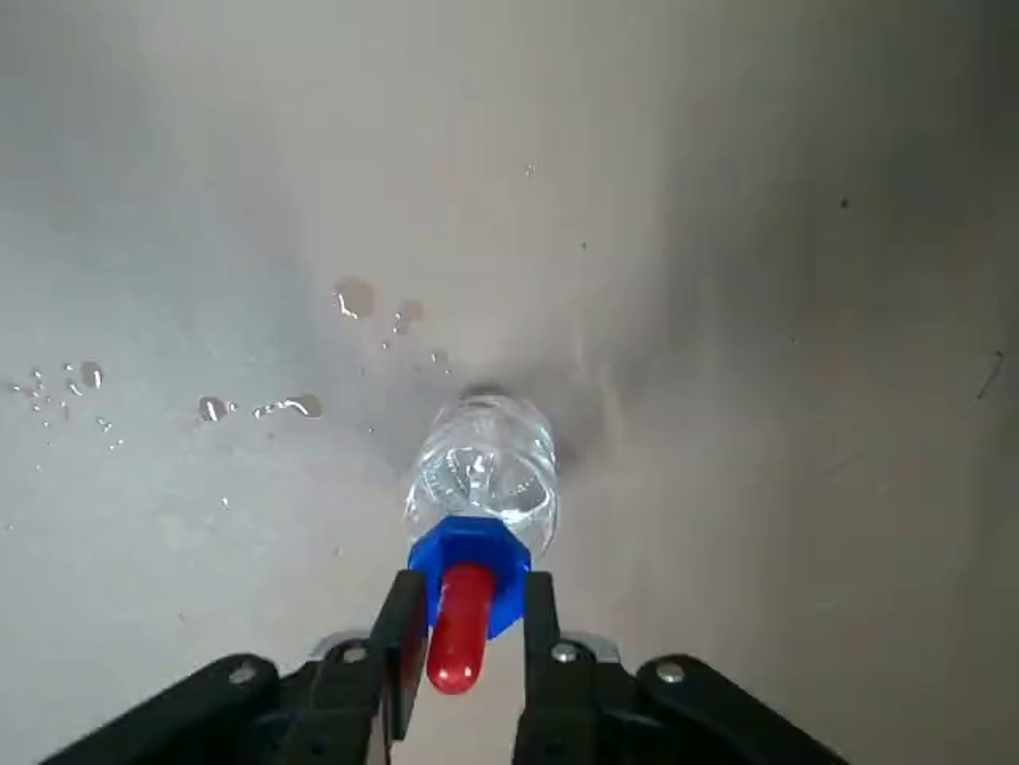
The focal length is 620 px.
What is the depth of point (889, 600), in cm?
28.5
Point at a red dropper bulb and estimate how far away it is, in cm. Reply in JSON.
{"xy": [457, 638], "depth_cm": 14.7}
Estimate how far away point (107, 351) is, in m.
0.273
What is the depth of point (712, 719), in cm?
8.9
